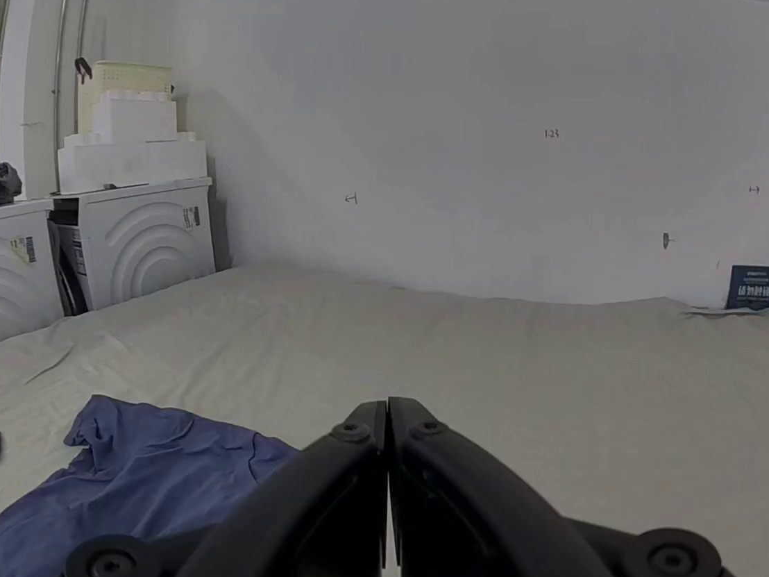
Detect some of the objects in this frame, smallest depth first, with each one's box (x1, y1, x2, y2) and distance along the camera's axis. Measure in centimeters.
- white foam box: [58, 143, 149, 193]; 98.3 cm
- white foam box: [89, 90, 177, 144]; 108.7 cm
- white washing machine: [53, 178, 214, 310]; 109.2 cm
- white foam box: [145, 135, 208, 183]; 137.2 cm

